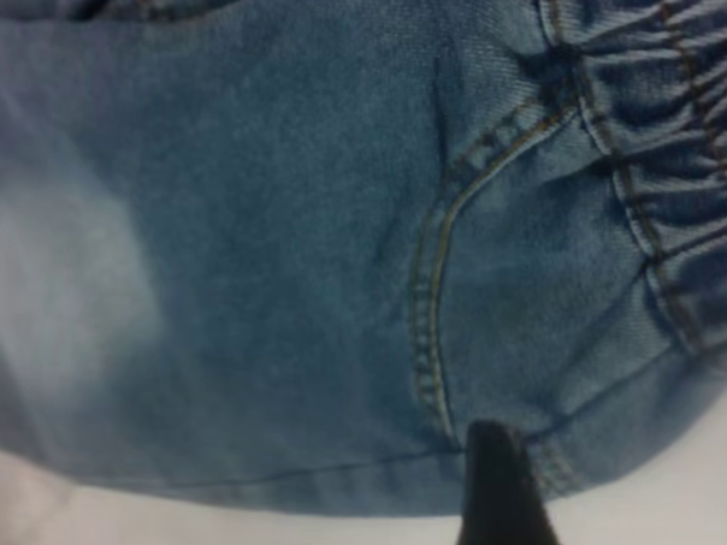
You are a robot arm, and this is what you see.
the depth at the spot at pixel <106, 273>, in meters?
Roughly 0.321 meters
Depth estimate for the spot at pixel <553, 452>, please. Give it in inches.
Roughly 7.8 inches
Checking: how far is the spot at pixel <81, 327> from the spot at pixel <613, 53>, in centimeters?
Roughly 27.4 centimeters
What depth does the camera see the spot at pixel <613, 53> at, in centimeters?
Roughly 15.8 centimeters
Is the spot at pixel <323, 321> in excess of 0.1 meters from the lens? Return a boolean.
True
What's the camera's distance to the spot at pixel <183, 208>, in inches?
Roughly 10.9 inches
